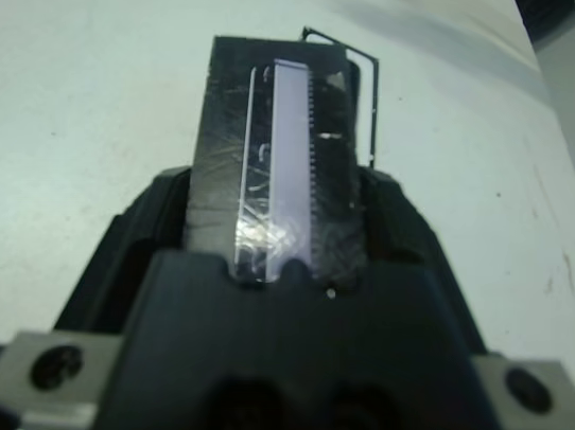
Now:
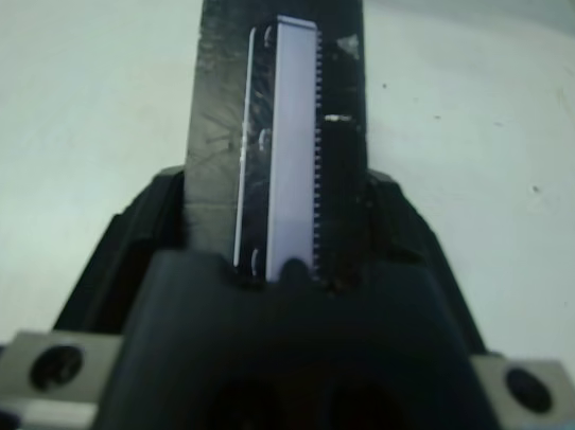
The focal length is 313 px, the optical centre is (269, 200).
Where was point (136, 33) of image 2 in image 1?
[235, 19]
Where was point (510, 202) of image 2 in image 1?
[476, 197]
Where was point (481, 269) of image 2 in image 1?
[449, 231]
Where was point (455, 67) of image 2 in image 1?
[450, 101]
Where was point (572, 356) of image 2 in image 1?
[508, 307]
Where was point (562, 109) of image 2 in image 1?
[525, 150]
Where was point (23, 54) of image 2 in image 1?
[160, 10]
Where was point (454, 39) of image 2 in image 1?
[452, 84]
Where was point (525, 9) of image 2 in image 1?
[509, 78]
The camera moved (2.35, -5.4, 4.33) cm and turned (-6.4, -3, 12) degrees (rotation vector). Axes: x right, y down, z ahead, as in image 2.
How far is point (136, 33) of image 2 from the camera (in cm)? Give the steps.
In image 1: (235, 19)
Lens distortion: small
Without the rotation = (235, 19) rotated by (6.4, 3, -12) degrees = (206, -19)
Parallax in x = 206 - 136 = 70 px
Pixels from centre = 206 - 269 = -63 px
Depth = (focal length * move right - pixels from centre * move ahead) / parallax = (313 * 2.35 - (-63) * 4.33) / 70 = (735.55 - (-272.79)) / 70 = 1008.34 / 70 = 14.4 cm
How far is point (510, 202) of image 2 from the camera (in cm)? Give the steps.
In image 1: (476, 197)
Lens distortion: small
Without the rotation = (476, 197) rotated by (6.4, 3, -12) degrees = (495, 114)
Parallax in y = 114 - 202 = -88 px
Pixels from centre = 114 - 200 = -86 px
Depth = (focal length * move down - pixels from centre * move ahead) / parallax = (313 * (-5.4) - (-86) * 4.33) / (-88) = (-1690.2 - (-372.38)) / (-88) = -1317.82 / (-88) = 15.0 cm
